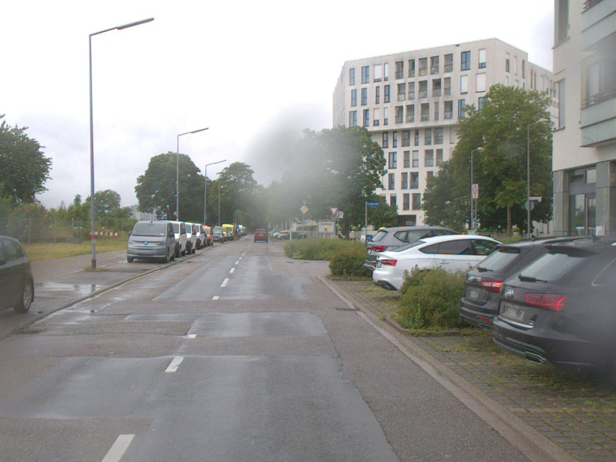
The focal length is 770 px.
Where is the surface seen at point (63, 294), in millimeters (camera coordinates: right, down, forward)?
(-5592, 1384, 17490)

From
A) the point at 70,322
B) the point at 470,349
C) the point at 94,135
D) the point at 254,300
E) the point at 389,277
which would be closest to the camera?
the point at 470,349

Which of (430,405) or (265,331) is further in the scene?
(265,331)

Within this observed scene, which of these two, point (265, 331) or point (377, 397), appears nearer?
point (377, 397)

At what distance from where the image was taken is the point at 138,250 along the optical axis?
35309mm

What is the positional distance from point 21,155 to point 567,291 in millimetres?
78510

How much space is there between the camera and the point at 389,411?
6.60 metres

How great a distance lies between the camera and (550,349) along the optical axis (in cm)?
744

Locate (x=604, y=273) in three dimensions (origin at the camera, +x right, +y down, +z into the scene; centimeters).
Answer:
(285, 39, 755)

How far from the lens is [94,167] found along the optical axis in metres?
28.1

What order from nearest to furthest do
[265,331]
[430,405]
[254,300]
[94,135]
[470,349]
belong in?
[430,405] → [470,349] → [265,331] → [254,300] → [94,135]

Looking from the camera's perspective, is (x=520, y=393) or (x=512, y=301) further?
(x=512, y=301)

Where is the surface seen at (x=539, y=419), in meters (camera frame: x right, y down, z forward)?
(1.91, 1.49, 6.48)

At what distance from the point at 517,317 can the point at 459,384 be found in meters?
0.90

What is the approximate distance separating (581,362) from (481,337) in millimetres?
3945

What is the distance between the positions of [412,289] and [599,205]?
13.2 metres

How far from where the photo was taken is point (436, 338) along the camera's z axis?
11.3m

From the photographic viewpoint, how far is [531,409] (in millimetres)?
6727

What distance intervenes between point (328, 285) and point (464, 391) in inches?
557

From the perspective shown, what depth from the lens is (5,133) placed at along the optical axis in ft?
253

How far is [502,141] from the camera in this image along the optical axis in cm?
7838

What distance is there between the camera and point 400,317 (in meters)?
13.2

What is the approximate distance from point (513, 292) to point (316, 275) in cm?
1741
